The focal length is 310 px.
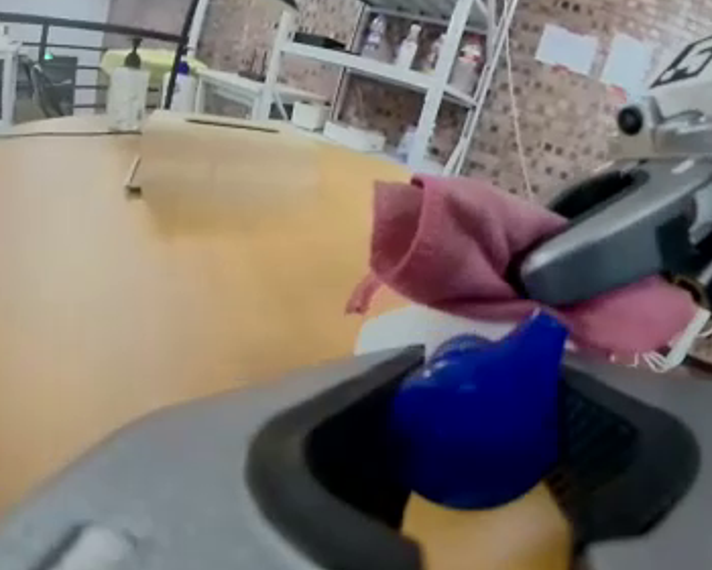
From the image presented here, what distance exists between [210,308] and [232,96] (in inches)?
76.68

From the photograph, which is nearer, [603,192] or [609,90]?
[603,192]

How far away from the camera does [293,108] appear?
1.397 m

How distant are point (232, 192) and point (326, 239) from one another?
0.140 m

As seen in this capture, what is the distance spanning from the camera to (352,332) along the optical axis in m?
0.262

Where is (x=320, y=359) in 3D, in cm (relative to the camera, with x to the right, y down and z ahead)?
(-2.6, 5.3, 23.5)

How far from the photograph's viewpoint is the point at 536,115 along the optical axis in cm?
115.2

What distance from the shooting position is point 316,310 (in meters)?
0.276

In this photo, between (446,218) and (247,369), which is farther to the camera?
(247,369)

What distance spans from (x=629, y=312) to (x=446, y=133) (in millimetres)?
1641

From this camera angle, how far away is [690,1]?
42.5cm

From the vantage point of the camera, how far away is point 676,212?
0.072 meters

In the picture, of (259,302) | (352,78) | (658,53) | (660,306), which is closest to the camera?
(660,306)

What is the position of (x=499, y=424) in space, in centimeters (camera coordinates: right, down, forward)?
(3.9, 4.4, 8.6)

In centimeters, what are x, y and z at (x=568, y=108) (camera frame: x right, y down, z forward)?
(98.2, -81.0, 104.5)

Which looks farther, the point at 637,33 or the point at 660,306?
the point at 637,33

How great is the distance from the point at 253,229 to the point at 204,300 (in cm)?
12.5

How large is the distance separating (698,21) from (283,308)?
193.0cm

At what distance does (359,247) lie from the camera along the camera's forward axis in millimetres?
374

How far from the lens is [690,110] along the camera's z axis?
0.072 metres

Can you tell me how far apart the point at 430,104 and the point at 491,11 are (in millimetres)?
603

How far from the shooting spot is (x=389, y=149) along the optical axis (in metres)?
1.424

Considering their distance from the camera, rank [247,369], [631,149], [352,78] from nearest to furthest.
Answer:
[631,149], [247,369], [352,78]
